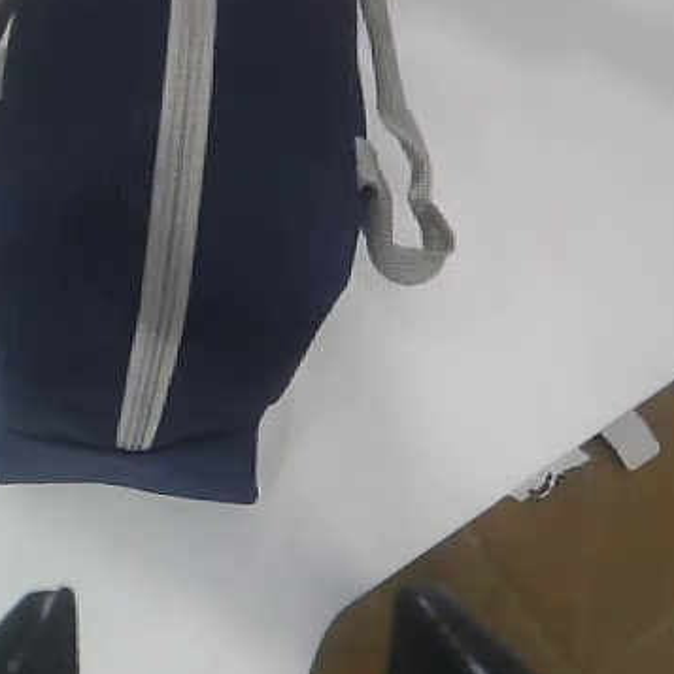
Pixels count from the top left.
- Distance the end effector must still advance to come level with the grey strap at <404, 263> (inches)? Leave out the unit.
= 11.0
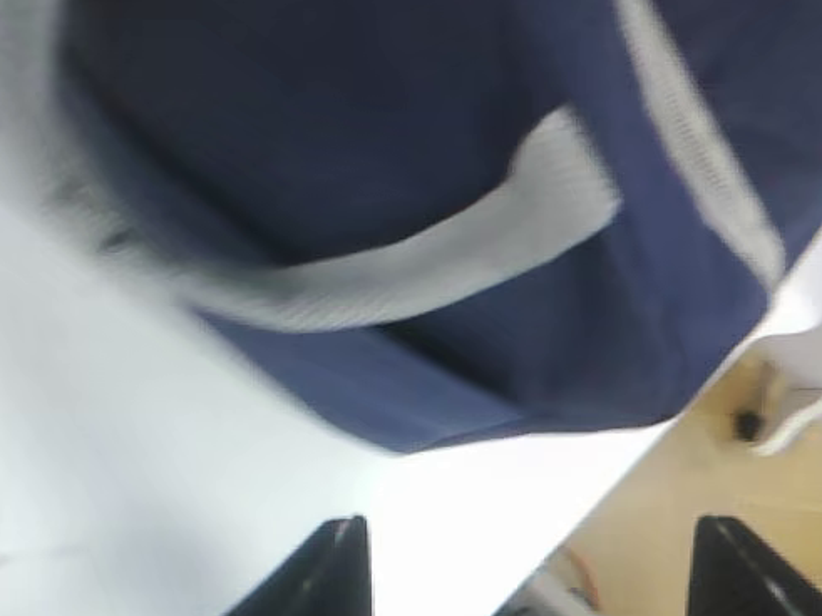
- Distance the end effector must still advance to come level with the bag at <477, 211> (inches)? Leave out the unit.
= 2.0
